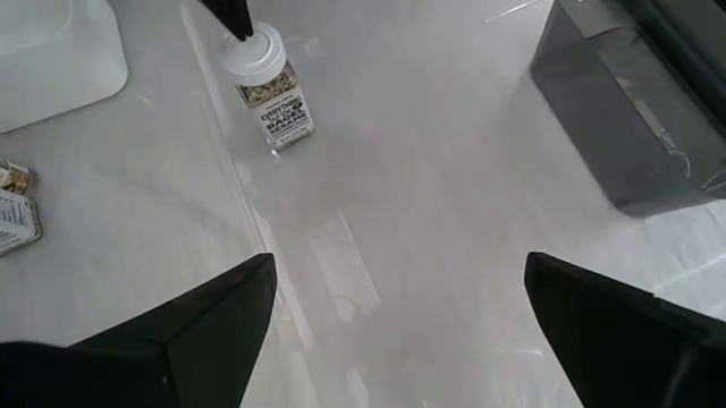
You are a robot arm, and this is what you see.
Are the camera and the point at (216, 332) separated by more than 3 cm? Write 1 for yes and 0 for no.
1
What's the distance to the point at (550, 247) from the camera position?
Along the camera's viewing axis, the point at (550, 247) is 30.5 cm out.
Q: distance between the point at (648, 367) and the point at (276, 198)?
The direct distance between the point at (648, 367) and the point at (276, 198) works out to 29.6 cm.
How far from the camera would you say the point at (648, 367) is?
Relative to the camera, the point at (648, 367) sits at a depth of 6.6 cm.
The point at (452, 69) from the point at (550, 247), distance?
The distance of the point at (452, 69) from the point at (550, 247) is about 19.0 cm.
